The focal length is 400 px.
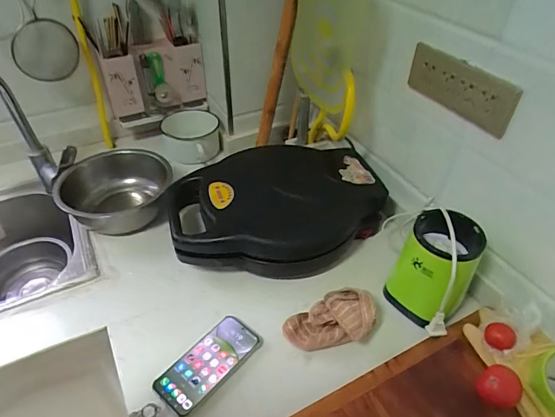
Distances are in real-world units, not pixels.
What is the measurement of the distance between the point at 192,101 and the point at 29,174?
1.389 feet

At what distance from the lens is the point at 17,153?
867 mm

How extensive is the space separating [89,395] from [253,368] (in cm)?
42.3

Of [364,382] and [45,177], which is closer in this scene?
[364,382]

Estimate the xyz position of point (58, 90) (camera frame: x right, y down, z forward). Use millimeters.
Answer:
(-515, -277, 934)

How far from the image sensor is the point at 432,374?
57.4 centimetres

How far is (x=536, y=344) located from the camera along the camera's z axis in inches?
21.89

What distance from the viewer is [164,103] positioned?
38.01 inches

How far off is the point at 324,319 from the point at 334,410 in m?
0.129

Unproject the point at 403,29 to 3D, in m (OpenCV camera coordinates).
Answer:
(0.253, -0.360, 0.801)

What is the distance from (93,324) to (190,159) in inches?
18.38

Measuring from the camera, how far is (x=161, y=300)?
683mm

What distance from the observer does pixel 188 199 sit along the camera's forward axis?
810 mm

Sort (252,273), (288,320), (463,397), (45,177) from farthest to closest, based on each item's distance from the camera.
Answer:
(45,177) → (252,273) → (288,320) → (463,397)

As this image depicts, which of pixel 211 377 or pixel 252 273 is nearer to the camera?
pixel 211 377

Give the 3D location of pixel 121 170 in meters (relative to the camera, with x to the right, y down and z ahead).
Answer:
(-0.356, -0.087, 0.905)

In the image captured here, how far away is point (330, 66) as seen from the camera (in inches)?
33.55

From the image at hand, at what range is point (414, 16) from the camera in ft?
2.585

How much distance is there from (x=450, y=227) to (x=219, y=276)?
407 millimetres

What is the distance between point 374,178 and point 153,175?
0.478 meters

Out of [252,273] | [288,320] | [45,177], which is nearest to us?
[288,320]

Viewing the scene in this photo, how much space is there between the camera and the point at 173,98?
37.87 inches

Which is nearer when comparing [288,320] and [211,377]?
[211,377]
